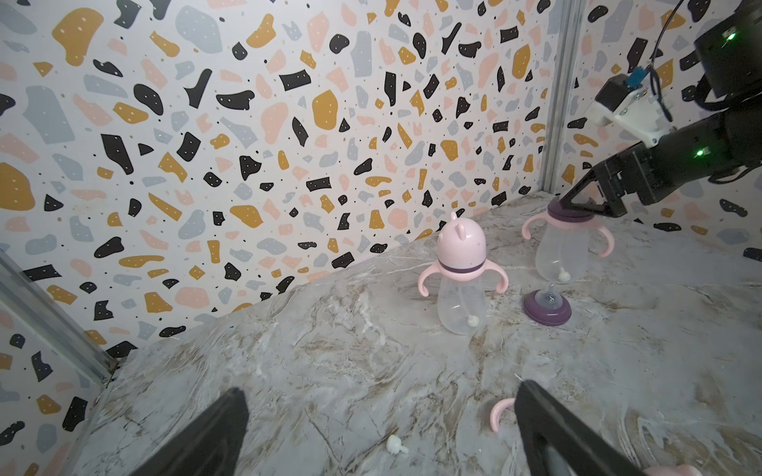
How far does the arm still need to advance before the fingertips are even with the pink handle at pixel (490,265), in cm? No need to be exact.
Answer: 28 centimetres.
How far does the arm still need to advance before the fingertips are even with the pink cap at pixel (461,243), in cm? No need to be exact.
Answer: 26 centimetres.
Quick one: is the pink cap at pixel (461,243) leftward of the tool tip? Answer yes or no.
Answer: No.
quick check: the pink handle at pixel (490,265) left or right of the tool tip
Answer: Right.
